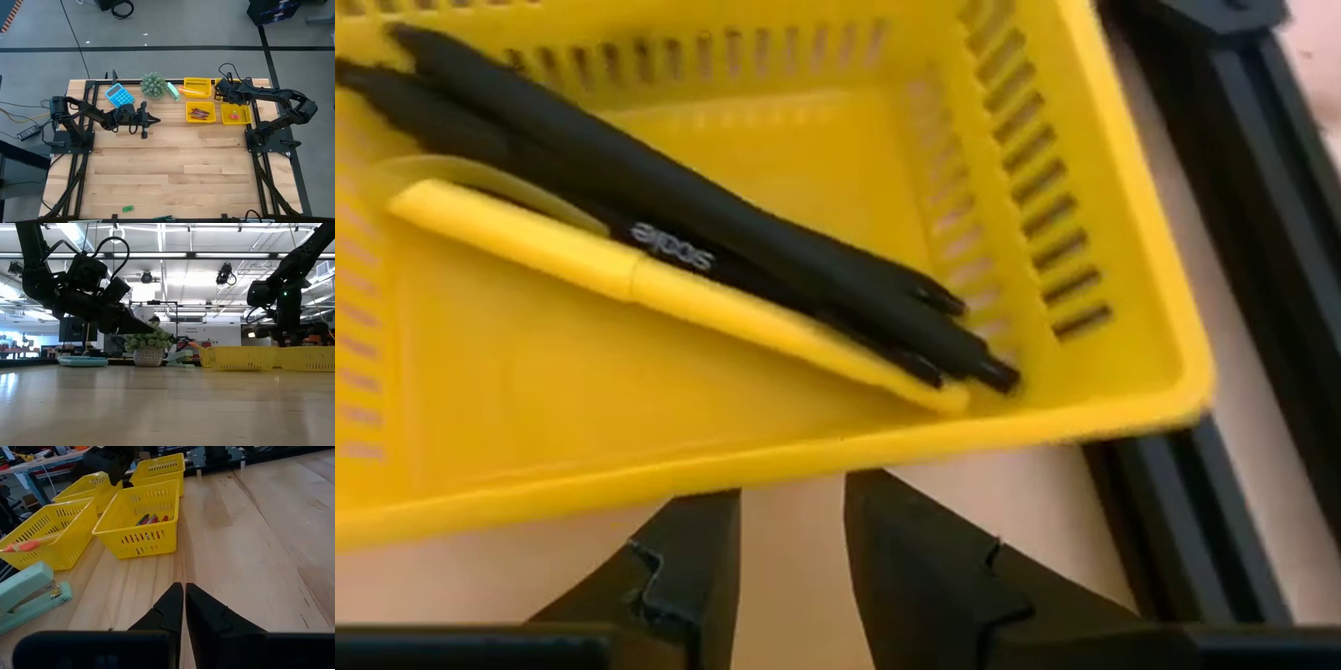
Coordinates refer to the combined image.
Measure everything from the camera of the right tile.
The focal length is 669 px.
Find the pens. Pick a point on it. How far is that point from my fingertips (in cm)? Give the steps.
Where the fingertips would meet: pixel (805, 486), depth ≈ 10.9 cm
Pens: pixel (681, 215), depth ≈ 14.0 cm
Forward = object depth - fingertip depth = 14.0 - 10.9 = 3.1 cm
Right of the fingertips ≈ -2.3 cm
Down from the fingertips ≈ -5.2 cm
Straight-line distance = sqrt(forward^2 + right^2 + down^2) = sqrt(3.1^2 + (-2.3)^2 + (-5.2)^2) = 6.5 cm
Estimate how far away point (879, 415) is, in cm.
15.3
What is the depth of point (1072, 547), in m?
0.153
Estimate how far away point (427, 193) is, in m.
0.140
